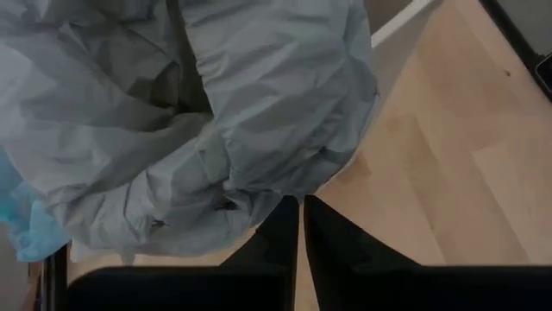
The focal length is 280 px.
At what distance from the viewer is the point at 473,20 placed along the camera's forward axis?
40.7cm

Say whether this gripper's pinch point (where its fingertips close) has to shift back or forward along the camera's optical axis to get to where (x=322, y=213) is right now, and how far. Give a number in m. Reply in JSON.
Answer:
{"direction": "back", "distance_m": 0.024}

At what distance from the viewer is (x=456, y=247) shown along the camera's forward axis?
1.071 ft

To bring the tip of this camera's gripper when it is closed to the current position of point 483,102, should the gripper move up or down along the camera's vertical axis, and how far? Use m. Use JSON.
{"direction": "up", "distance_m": 0.093}

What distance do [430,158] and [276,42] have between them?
337mm

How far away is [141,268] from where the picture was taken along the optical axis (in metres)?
0.035

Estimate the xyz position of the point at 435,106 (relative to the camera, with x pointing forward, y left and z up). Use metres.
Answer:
(0.379, -0.216, 0.070)

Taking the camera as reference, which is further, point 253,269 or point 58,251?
point 58,251

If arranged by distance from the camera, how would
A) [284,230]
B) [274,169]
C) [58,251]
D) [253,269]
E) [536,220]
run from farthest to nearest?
1. [58,251]
2. [536,220]
3. [274,169]
4. [284,230]
5. [253,269]

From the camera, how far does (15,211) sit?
0.327 m

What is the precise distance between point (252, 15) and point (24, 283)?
521mm

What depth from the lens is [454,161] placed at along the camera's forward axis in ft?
1.160

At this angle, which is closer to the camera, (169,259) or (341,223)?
(341,223)

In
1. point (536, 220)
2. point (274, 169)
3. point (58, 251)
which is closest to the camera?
point (274, 169)

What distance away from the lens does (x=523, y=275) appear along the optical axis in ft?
0.117

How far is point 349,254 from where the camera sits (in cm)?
6.2

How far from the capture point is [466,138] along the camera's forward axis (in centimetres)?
35.9

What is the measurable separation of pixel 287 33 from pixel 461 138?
14.09 inches

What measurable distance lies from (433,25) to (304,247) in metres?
0.457

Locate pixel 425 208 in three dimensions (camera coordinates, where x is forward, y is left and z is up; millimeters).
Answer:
(345, -183, -63)

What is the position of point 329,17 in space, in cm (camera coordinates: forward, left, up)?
(9.1, -1.7, 4.6)

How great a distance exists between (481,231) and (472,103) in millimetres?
167

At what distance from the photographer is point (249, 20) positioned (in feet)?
0.303

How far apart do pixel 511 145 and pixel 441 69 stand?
13.4 centimetres

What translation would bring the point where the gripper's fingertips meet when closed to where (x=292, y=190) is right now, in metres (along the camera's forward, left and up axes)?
(0.003, 0.004, 0.006)

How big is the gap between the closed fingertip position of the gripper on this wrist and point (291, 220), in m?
0.028

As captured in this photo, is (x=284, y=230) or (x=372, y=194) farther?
(x=372, y=194)
